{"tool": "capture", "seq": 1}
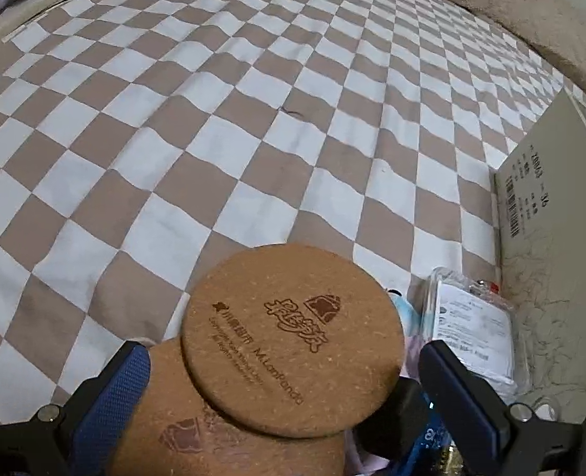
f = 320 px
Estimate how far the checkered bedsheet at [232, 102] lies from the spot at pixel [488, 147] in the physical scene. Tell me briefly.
Straight line: 26.6 centimetres.
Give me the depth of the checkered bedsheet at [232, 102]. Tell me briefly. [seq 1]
I'd estimate 22.9 centimetres.
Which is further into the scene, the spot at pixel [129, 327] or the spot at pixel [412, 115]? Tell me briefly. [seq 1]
That would be the spot at pixel [412, 115].
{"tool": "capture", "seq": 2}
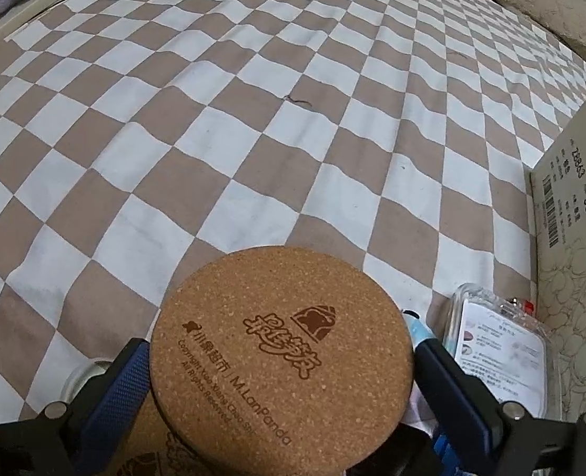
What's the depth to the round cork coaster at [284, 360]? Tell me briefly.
About 9.2 centimetres.
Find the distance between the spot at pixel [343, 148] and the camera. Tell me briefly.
Depth: 19.9 centimetres.
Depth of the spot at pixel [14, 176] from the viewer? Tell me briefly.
I'd say 14.3 centimetres.
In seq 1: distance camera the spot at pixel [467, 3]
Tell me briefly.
It's 56.1 centimetres away.
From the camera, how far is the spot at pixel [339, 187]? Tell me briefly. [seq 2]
I'd say 18.3 centimetres.
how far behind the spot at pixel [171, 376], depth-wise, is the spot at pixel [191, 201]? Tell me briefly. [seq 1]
Just about 6.4 centimetres.
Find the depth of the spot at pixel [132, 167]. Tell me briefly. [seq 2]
16.0 centimetres.
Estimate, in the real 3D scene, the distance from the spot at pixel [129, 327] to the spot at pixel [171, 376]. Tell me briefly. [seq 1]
About 3.8 centimetres, straight-line.
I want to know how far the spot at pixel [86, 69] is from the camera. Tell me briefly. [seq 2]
Somewhere near 19.5 centimetres.
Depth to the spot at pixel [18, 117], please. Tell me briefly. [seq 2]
The camera is 16.4 centimetres from the spot at pixel [18, 117].
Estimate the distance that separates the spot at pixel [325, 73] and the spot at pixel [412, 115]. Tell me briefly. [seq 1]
Approximately 9.2 centimetres.
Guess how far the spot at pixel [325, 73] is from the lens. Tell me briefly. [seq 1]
Looks like 28.3 centimetres.
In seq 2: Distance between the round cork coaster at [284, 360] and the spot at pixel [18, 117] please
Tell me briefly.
~25.1 centimetres
